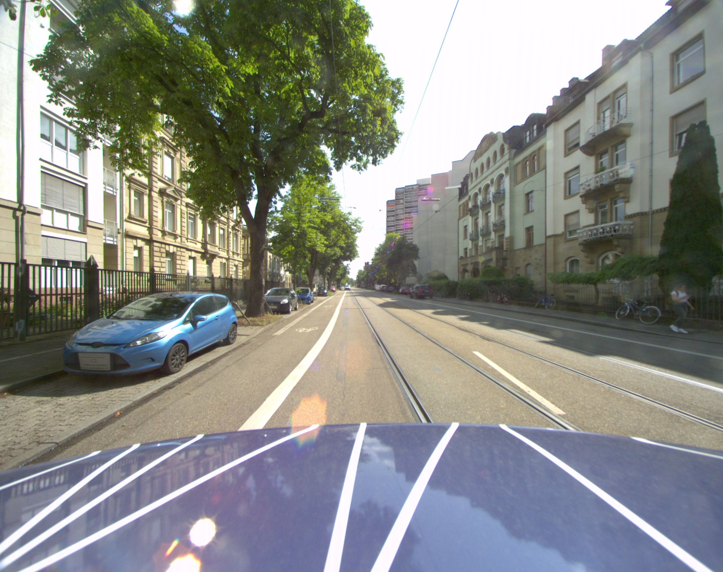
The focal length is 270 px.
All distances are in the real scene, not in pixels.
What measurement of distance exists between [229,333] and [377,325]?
5.58 m

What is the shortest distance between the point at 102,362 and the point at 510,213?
33249 millimetres

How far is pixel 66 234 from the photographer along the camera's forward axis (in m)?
13.6

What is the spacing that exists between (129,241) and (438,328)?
64.7 ft

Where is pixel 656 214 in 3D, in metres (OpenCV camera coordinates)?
(17.23, -4.17, 15.74)

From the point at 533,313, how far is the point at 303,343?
528 inches

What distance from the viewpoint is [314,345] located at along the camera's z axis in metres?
7.71

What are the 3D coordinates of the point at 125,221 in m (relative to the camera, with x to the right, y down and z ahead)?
(-14.85, -4.05, 17.26)

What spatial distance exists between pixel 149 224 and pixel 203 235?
7125 millimetres

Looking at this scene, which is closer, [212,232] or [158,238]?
[158,238]

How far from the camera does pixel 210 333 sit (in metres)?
6.29

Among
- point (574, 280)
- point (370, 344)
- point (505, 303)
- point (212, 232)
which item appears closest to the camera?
point (370, 344)

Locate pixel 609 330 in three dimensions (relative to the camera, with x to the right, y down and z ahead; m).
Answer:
(9.53, 1.70, 10.34)

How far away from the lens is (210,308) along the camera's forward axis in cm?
678

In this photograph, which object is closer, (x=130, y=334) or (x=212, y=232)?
(x=130, y=334)

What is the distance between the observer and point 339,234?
27.3 meters

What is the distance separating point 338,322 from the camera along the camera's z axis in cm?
1239

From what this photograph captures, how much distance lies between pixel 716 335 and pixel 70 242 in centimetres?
2691

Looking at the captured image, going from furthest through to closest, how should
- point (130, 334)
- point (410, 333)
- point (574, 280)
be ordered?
point (574, 280) → point (410, 333) → point (130, 334)

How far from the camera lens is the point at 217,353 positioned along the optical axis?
711cm

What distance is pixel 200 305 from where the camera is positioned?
625 cm

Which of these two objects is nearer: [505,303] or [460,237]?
[505,303]

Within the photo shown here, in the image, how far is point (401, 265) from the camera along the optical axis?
190ft
